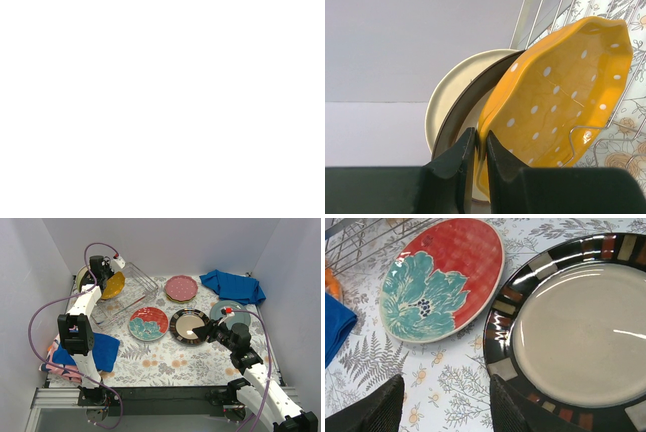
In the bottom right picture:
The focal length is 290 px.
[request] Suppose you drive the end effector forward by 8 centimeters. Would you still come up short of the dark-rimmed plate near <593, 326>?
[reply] Yes
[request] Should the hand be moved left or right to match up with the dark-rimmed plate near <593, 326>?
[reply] right
